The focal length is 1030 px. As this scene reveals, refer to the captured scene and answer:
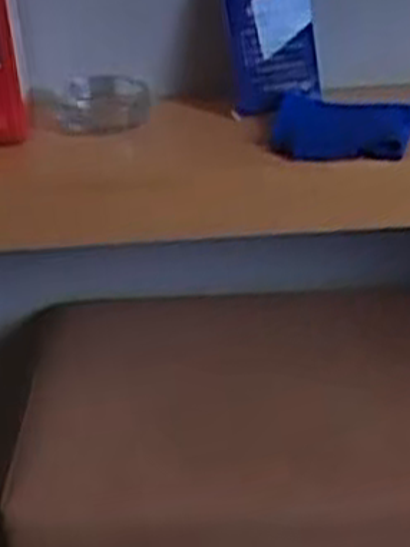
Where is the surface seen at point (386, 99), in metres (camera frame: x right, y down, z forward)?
(0.208, -0.197, 1.209)

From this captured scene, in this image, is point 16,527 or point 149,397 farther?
point 149,397

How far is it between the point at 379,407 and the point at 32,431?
47.8 cm

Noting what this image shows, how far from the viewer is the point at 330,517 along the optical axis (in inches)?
43.59

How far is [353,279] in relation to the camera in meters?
1.387

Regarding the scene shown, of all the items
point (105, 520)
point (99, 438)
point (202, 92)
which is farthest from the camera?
point (202, 92)

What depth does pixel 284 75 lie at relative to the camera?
1.296 m

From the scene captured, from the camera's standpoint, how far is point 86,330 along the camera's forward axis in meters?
1.442

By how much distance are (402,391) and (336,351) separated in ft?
0.357

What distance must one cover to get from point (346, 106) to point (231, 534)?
19.84 inches

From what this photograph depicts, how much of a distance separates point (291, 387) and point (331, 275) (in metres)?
0.162

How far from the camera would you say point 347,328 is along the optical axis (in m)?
1.395

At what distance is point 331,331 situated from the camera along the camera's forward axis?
1391mm

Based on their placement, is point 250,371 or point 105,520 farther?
point 250,371

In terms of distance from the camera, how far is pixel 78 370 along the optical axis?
4.354ft

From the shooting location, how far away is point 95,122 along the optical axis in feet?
4.018

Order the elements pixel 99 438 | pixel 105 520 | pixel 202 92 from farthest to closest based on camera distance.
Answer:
pixel 202 92, pixel 99 438, pixel 105 520

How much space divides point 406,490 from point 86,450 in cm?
37.8

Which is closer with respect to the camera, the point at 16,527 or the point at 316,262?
the point at 16,527

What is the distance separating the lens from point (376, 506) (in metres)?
1.115

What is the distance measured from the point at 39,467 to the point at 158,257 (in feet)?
1.113

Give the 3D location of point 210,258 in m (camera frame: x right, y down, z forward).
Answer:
(0.007, -0.018, 1.339)

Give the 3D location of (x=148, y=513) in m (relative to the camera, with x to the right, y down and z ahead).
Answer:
(-0.062, 0.258, 1.094)
